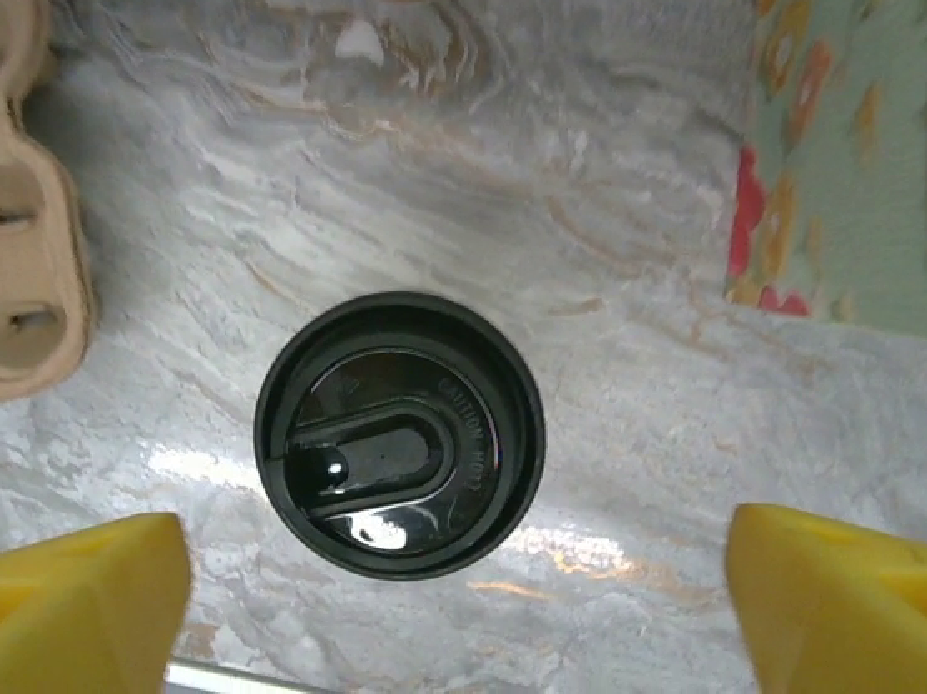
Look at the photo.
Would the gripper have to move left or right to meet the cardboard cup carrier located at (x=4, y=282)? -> Relative to the end effector, the cardboard cup carrier located at (x=4, y=282) falls on the left.
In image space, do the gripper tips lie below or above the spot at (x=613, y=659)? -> In the photo, the gripper tips are above the spot at (x=613, y=659).
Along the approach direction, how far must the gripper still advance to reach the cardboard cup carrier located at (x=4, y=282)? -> The cardboard cup carrier located at (x=4, y=282) lies ahead of the gripper tips, along the gripper axis, by 0.193 metres.
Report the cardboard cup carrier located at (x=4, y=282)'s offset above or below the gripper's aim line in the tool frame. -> The up/down move of the end effector in its own frame that lines it up with the cardboard cup carrier located at (x=4, y=282) is 0.045 metres down.
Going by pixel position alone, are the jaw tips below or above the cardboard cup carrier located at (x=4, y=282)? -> In the image, the jaw tips are below the cardboard cup carrier located at (x=4, y=282).
